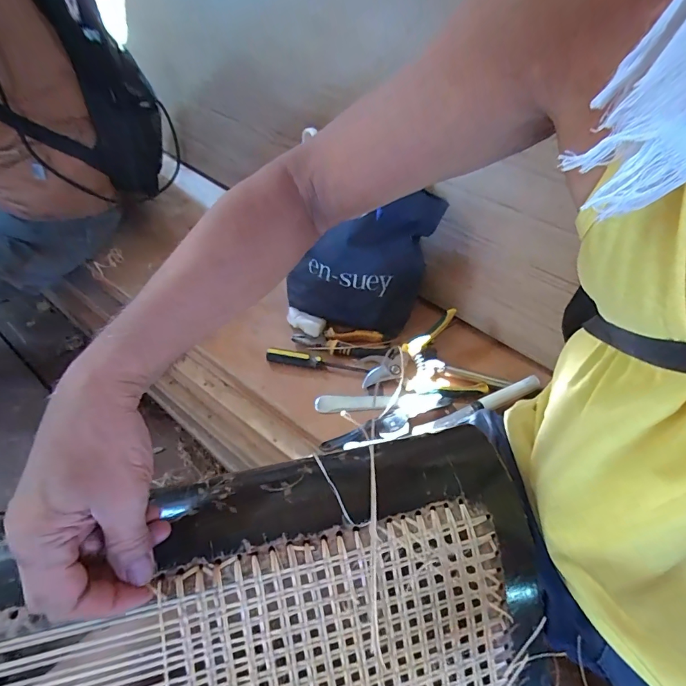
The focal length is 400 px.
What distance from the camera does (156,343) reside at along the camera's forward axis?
27.1cm

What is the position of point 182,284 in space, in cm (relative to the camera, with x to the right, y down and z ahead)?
(-11.1, -4.1, 27.4)

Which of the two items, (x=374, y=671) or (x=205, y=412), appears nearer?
(x=374, y=671)

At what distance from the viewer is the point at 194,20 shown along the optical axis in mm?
709

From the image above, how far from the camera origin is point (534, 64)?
0.21m

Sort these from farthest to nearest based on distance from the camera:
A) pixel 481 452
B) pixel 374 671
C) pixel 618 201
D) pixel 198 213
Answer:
pixel 198 213, pixel 481 452, pixel 374 671, pixel 618 201

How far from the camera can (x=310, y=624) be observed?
0.28 m

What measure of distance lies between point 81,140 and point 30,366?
1.873ft

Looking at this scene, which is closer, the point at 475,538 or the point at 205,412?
the point at 475,538

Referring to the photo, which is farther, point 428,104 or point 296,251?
point 296,251

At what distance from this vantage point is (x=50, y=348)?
975 mm

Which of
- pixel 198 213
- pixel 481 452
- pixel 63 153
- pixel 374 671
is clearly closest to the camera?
pixel 374 671

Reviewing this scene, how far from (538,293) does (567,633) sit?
425 mm

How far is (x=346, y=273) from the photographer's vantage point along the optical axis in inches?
23.54

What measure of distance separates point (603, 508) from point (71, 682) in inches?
14.47

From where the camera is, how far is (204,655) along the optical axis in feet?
0.88

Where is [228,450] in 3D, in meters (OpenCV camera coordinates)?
(-0.205, 0.192, 0.707)

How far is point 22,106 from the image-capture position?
590 millimetres

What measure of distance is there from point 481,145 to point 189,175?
2.655 feet

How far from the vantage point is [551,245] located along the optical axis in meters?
0.57

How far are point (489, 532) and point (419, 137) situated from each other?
29.6cm

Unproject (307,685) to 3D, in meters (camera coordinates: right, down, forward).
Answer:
(-0.025, 0.240, 0.278)

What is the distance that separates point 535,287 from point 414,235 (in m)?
0.20
